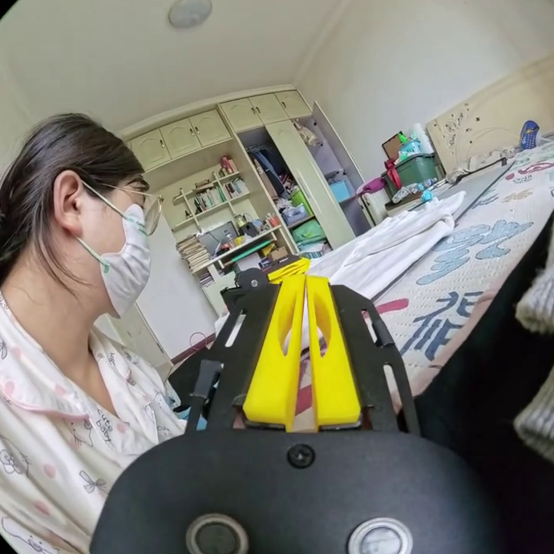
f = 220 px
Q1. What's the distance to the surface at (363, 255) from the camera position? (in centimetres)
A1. around 53.4 centimetres

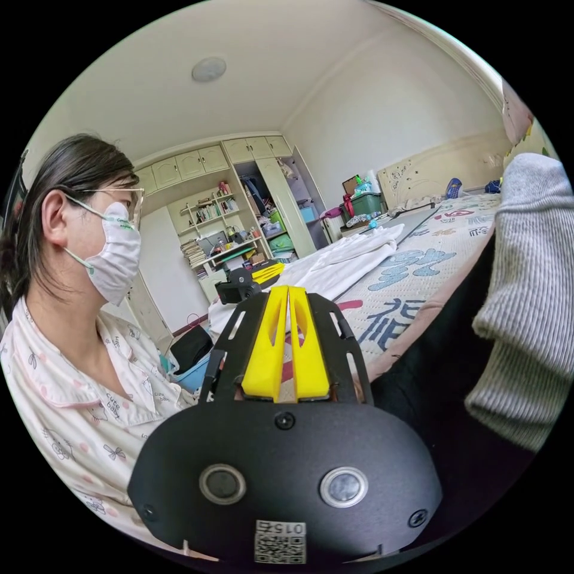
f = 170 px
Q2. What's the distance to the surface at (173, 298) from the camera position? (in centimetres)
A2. around 331.5 centimetres

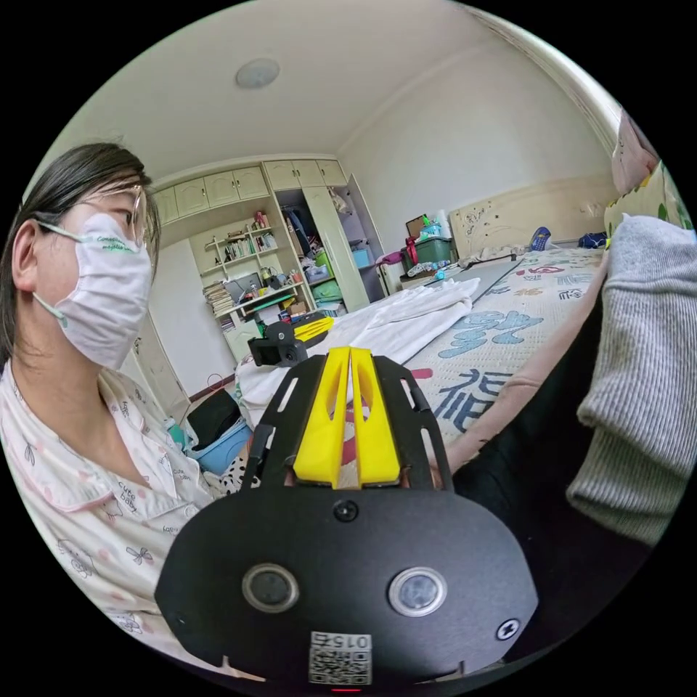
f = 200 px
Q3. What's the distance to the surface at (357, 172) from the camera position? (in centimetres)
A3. around 309.9 centimetres

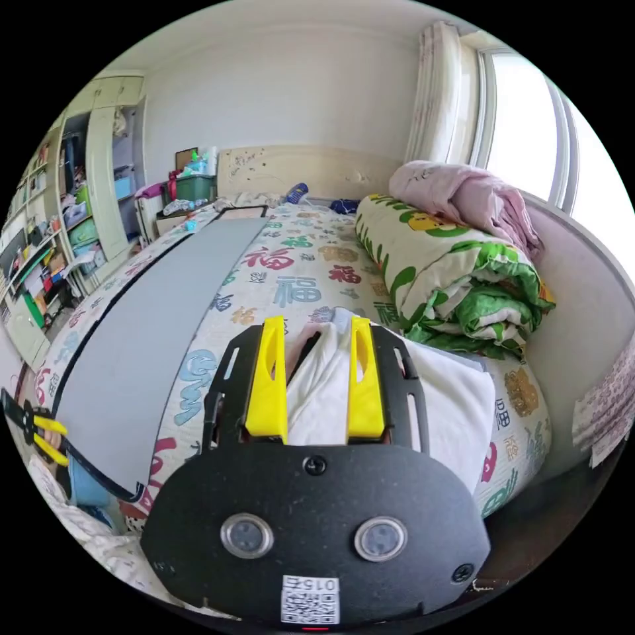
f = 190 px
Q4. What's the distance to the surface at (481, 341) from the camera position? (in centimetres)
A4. around 50.8 centimetres

